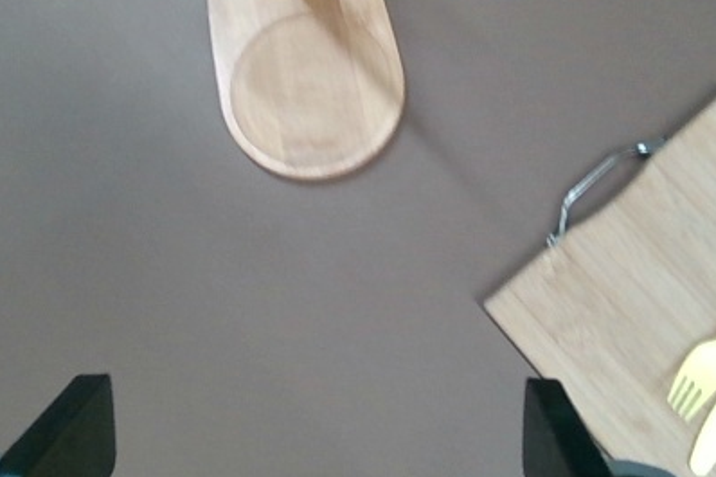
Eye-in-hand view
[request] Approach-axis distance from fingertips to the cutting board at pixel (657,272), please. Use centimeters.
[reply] 30.1 cm.
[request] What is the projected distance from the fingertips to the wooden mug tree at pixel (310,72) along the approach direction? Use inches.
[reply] 14.4 in.
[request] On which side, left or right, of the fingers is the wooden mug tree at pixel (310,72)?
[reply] Left.
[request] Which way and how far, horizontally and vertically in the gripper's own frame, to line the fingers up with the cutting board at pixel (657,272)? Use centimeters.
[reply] Right 20.9 cm / down 4.4 cm.
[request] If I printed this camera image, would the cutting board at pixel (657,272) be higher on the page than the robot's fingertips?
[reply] Yes.
